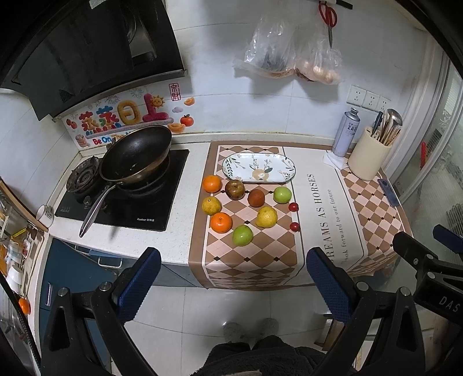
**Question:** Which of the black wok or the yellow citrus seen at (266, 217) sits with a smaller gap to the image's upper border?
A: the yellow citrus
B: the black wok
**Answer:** B: the black wok

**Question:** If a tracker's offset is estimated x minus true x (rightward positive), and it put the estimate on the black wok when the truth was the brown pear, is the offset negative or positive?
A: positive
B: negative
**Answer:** B: negative

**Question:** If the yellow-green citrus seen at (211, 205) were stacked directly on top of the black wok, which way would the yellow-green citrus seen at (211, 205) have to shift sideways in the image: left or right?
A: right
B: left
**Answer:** B: left

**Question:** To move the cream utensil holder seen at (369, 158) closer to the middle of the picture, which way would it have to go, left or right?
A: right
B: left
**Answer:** B: left

